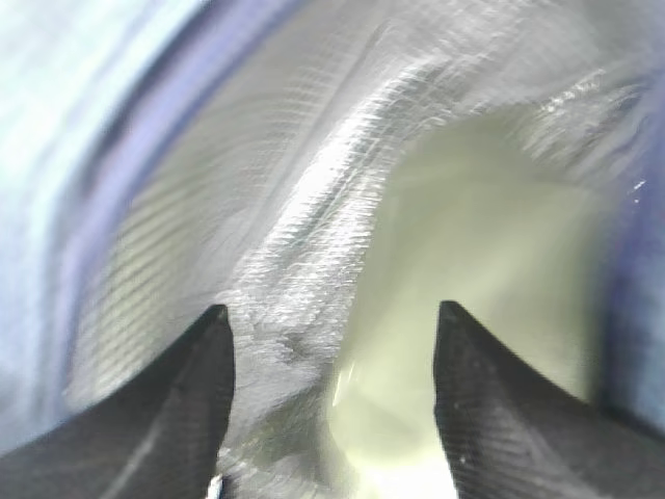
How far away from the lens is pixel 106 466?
0.062 m

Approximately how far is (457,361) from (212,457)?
5.3 centimetres

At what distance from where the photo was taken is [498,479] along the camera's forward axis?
7.8 centimetres

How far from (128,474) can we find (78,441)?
11 mm

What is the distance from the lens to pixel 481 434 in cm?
8.6

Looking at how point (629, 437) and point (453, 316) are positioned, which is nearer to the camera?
point (629, 437)

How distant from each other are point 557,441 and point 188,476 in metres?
0.059

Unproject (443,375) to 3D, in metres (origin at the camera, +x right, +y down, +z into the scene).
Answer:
(0.023, 0.030, 0.107)

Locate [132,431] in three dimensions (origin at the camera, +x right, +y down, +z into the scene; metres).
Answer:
(-0.028, 0.027, 0.070)

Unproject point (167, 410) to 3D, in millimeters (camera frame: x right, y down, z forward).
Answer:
(-25, 27, 77)

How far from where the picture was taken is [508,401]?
3.06 inches

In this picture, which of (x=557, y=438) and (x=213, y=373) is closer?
(x=557, y=438)

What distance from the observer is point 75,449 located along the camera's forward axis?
6.6 cm

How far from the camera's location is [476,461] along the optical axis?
0.089 metres

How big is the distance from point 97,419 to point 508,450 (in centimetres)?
5.9

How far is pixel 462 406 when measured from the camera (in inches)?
3.77

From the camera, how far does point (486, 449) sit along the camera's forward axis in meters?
0.083

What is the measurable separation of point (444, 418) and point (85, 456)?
2.79 inches

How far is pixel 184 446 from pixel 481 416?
4.9 centimetres

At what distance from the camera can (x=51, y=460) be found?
6.3cm

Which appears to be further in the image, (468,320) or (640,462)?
(468,320)
